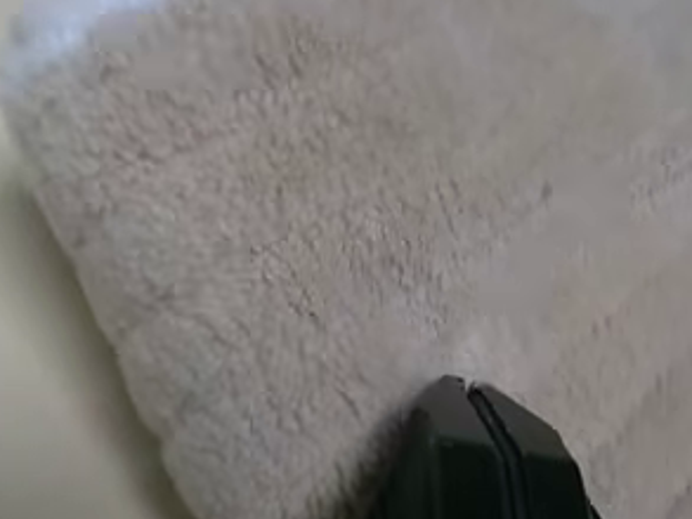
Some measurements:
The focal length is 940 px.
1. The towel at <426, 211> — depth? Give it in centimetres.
17.5 centimetres
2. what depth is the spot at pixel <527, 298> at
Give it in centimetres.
17.6 centimetres
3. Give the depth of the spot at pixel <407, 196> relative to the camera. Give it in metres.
0.175 metres
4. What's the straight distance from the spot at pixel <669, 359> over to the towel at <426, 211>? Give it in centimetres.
5.6 centimetres
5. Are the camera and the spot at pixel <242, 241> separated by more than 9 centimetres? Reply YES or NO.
YES
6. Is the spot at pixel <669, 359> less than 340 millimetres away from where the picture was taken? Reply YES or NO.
YES
